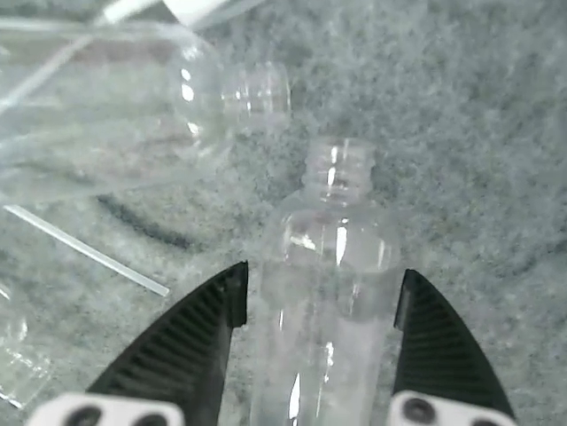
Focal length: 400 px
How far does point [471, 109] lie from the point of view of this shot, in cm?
Close to 13 centimeters.
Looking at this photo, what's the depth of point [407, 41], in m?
Maybe 0.12 meters.
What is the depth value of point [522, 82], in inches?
Approximately 5 inches.
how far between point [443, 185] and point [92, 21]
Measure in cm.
Estimated: 12 centimeters.
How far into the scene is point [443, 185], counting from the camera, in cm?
It's 13 centimeters away.
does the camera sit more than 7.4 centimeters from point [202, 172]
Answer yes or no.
Yes
